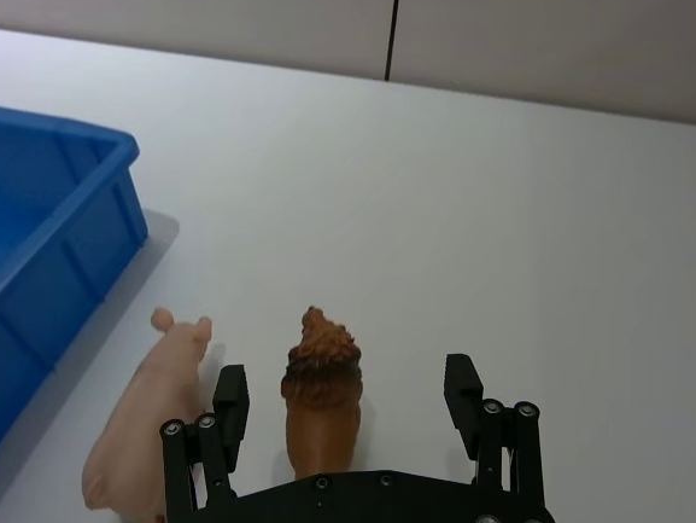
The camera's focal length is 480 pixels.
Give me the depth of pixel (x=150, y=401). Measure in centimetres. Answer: 19.2 cm
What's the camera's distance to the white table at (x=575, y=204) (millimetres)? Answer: 357 mm
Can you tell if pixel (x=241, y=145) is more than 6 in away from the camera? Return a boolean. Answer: true
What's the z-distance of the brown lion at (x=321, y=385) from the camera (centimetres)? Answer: 18.1 cm
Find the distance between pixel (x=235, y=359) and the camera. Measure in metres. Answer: 0.258 m
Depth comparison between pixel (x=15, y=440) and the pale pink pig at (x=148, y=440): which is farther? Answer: pixel (x=15, y=440)
